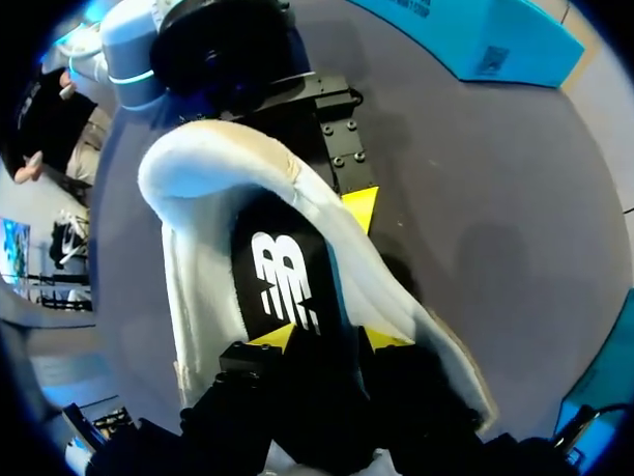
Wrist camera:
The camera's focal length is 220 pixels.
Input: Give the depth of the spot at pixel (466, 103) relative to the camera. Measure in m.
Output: Approximately 0.153 m.
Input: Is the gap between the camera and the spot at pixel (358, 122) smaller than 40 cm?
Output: Yes
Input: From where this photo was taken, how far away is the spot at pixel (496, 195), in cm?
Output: Close to 13.5 cm.
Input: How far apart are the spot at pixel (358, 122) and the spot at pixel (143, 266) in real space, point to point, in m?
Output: ~0.269 m
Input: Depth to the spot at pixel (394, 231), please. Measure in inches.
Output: Roughly 5.8 in.
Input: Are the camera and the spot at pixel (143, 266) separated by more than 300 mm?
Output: No
